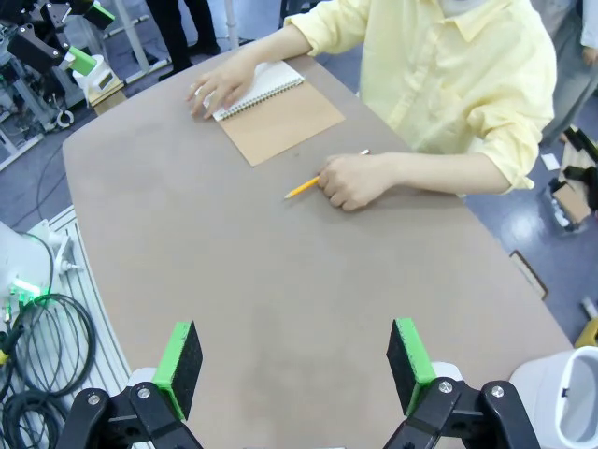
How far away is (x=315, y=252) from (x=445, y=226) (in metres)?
0.219

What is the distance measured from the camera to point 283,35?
25.92 inches

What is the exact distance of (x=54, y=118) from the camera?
1.835m

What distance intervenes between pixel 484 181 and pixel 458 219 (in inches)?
3.08

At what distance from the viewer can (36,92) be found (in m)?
1.668

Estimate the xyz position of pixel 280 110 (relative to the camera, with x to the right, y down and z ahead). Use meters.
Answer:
(-0.036, -0.238, 0.632)

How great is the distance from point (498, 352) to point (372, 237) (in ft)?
0.885

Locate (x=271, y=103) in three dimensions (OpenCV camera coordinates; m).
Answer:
(-0.055, -0.258, 0.642)

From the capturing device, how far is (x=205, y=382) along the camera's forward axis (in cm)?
42.2

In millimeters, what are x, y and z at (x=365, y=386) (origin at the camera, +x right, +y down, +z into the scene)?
(89, 206, 418)

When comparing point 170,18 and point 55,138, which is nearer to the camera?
point 170,18

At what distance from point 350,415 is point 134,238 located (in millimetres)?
429

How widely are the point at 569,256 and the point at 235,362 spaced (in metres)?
1.842

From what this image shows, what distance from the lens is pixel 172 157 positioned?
1.925 feet

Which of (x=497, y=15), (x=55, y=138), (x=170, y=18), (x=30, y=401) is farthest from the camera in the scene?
(x=55, y=138)

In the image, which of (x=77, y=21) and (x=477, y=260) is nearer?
(x=477, y=260)

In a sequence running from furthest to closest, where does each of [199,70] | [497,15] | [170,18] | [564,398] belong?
[170,18]
[199,70]
[497,15]
[564,398]

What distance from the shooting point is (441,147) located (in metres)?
0.638

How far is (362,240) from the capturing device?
1.678 ft

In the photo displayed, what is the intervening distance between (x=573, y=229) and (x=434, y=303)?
1.594 meters

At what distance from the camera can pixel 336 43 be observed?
0.694 metres

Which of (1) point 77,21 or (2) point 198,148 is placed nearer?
(2) point 198,148

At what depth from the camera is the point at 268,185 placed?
1.826 feet
